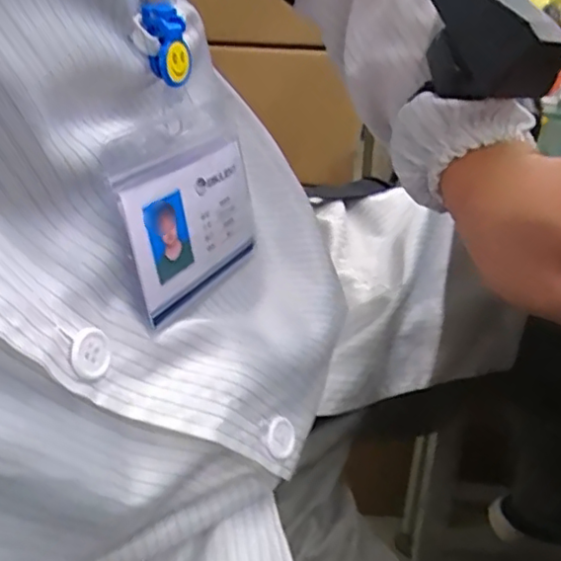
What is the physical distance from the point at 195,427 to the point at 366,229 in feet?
0.99

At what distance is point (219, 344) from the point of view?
0.28 m

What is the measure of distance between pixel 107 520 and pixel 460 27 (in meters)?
0.26

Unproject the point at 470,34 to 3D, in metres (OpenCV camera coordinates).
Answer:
(0.084, -0.109, 0.272)

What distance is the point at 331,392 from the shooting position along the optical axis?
0.37m

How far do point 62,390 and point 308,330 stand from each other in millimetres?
139

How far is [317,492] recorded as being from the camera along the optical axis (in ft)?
1.17

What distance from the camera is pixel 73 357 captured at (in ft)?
0.77

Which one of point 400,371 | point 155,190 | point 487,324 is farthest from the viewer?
point 487,324

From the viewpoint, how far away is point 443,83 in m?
0.28

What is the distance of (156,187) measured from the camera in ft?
0.85

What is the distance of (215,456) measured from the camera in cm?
29.2

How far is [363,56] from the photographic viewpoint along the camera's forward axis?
0.33 metres

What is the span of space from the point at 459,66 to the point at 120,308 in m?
0.18

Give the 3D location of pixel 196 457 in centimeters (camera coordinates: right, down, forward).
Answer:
(-3.7, 7.8, 27.0)

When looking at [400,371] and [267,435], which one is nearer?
[267,435]

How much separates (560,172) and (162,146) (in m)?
0.17

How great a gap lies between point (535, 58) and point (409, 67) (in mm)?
77

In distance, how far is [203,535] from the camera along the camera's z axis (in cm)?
29.9

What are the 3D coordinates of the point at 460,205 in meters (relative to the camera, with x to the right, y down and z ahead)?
(0.085, -0.035, 0.292)

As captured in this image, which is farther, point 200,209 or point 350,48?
point 350,48

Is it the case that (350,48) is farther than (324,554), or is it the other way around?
(350,48)

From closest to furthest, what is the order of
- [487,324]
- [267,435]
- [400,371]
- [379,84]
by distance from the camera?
[267,435] < [379,84] < [400,371] < [487,324]
